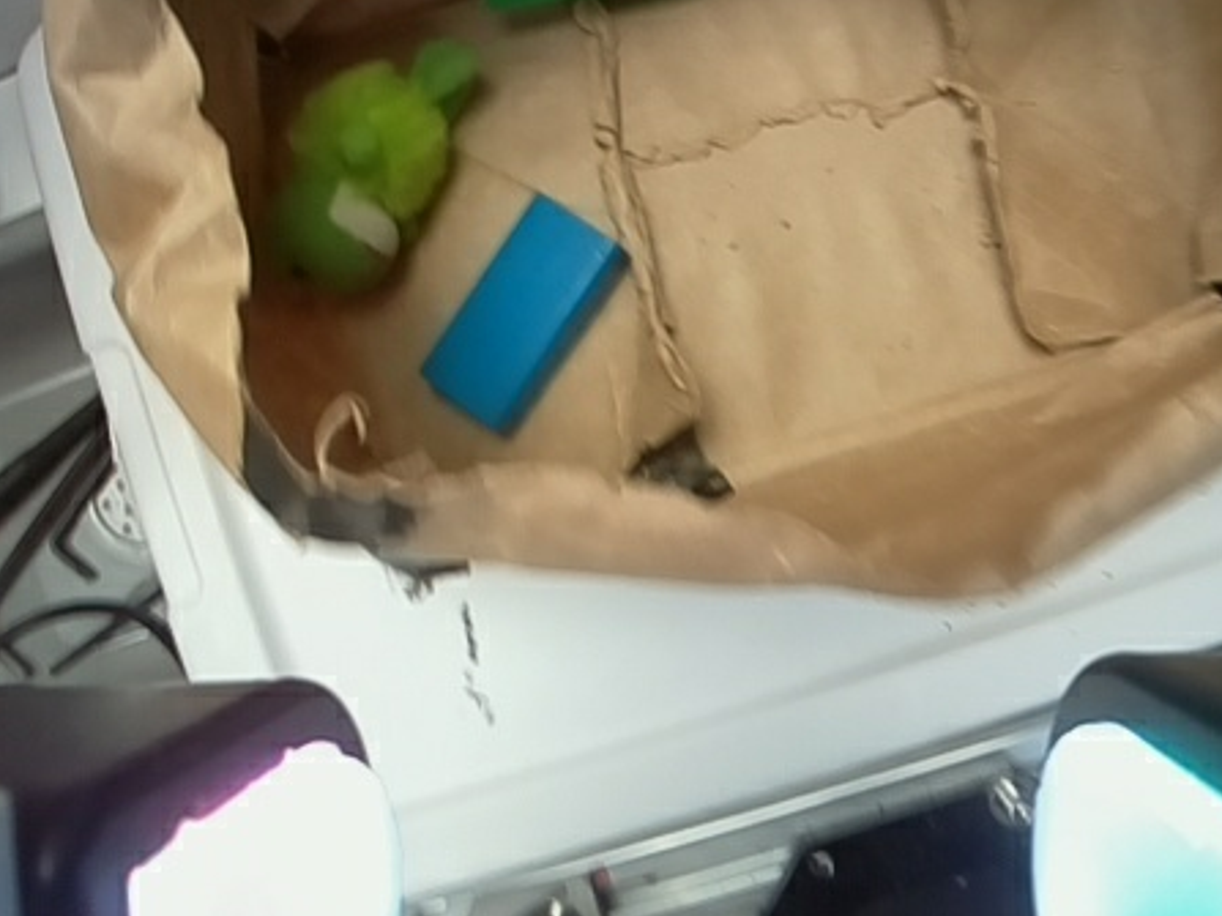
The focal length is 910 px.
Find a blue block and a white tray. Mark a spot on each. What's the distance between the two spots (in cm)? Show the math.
Blue block: at (523, 310), depth ≈ 25.8 cm
White tray: at (949, 660), depth ≈ 27.2 cm
Offset in the image plane ≈ 16.4 cm
Depth offset = 27.2 − 25.8 = 1.4 cm
Total distance = √(offset in the image plane² + depth offset²) = √(16.4² + 1.4²) = 16.5 cm
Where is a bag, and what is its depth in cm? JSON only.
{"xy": [159, 222], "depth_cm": 15.3}
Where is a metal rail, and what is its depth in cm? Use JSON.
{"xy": [703, 873], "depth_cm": 27.8}
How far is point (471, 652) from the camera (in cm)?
28.5
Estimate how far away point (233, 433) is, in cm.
14.4
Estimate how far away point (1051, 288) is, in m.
0.265
